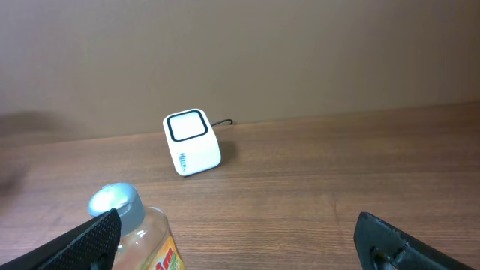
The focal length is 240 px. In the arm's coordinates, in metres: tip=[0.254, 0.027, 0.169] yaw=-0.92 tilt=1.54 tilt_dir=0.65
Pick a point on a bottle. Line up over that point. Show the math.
Bottle: pixel (147, 251)
Spot straight below the gripper: below the image
Offset right in the image ≈ -0.073 m
Offset up in the image ≈ 0.044 m
Image right, in the arm's axes = (cos(yaw), sin(yaw)) = (cos(-0.92), sin(-0.92)) = (0.606, -0.796)
Image up, in the arm's axes = (-sin(yaw), cos(yaw)) = (0.796, 0.606)
Move = offset right × image right + offset up × image up = -0.073 × (0.606, -0.796) + 0.044 × (0.796, 0.606) = (-0.009, 0.085) m
New position = tip + move = (0.254, 0.027) + (-0.009, 0.085) = (0.245, 0.112) m
Length of the move = √((-0.009)² + 0.085²) = 0.085 m
Lined up before moving (within 0.02 m)? 0.085 ≥ 0.02, so no
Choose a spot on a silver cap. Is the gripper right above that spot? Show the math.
Silver cap: pixel (117, 196)
Spot straight below the gripper: below the image
Offset right in the image ≈ -0.084 m
Offset up in the image ≈ 0.055 m
Image right, in the arm's axes = (cos(yaw), sin(yaw)) = (cos(-0.92), sin(-0.92)) = (0.606, -0.796)
Image up, in the arm's axes = (-sin(yaw), cos(yaw)) = (0.796, 0.606)
Move = offset right × image right + offset up × image up = -0.084 × (0.606, -0.796) + 0.055 × (0.796, 0.606) = (-0.007, 0.100) m
New position = tip + move = (0.254, 0.027) + (-0.007, 0.100) = (0.247, 0.127) m
Length of the move = √((-0.007)² + 0.100²) = 0.100 m
Lined up (within 0.02 m)? 0.100 ≥ 0.02, so no
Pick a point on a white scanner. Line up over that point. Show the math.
White scanner: pixel (192, 142)
Spot straight below the gripper: below the image
Offset right in the image ≈ -0.104 m
Offset up in the image ≈ 0.328 m
Image right, in the arm's axes = (cos(yaw), sin(yaw)) = (cos(-0.92), sin(-0.92)) = (0.606, -0.796)
Image up, in the arm's axes = (-sin(yaw), cos(yaw)) = (0.796, 0.606)
Move = offset right × image right + offset up × image up = -0.104 × (0.606, -0.796) + 0.328 × (0.796, 0.606) = (0.198, 0.282) m
New position = tip + move = (0.254, 0.027) + (0.198, 0.282) = (0.452, 0.309) m
Length of the move = √(0.198² + 0.282²) = 0.345 m
Lined up before moving (within 0.02 m)? 0.345 ≥ 0.02, so no
